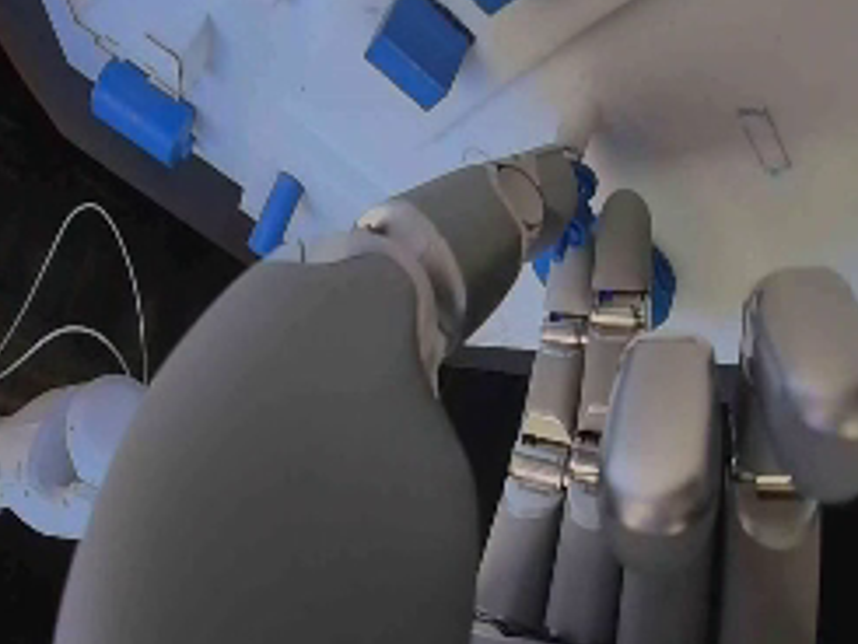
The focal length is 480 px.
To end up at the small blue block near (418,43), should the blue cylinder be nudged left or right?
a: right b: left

a

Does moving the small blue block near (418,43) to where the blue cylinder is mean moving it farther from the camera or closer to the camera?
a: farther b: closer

a

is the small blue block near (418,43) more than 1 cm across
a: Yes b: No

a

